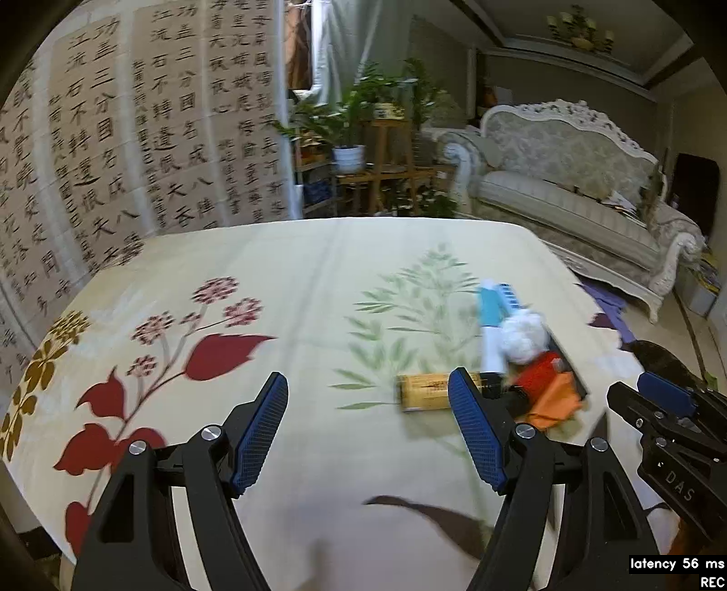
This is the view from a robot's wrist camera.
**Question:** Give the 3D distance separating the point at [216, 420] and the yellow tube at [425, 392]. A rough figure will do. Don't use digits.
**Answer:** One hundred forty-four millimetres

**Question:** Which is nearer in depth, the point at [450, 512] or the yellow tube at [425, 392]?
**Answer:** The point at [450, 512]

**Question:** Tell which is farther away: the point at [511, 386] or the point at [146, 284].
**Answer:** The point at [146, 284]

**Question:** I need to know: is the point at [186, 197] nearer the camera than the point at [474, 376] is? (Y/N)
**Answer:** N

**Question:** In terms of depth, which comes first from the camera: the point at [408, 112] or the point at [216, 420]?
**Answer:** The point at [216, 420]

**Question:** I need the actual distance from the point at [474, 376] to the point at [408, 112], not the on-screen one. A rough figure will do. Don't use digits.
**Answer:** One thousand four hundred seventy-four millimetres

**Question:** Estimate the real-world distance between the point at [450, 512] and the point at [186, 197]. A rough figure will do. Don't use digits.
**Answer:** One thousand sixty-nine millimetres

